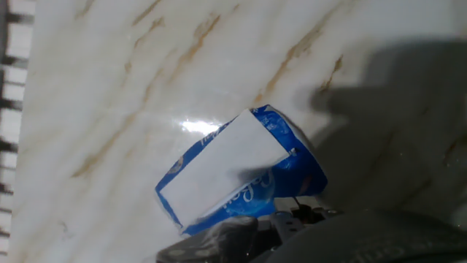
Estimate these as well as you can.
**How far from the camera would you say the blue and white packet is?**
30.6 cm

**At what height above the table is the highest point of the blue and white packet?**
4.4 cm

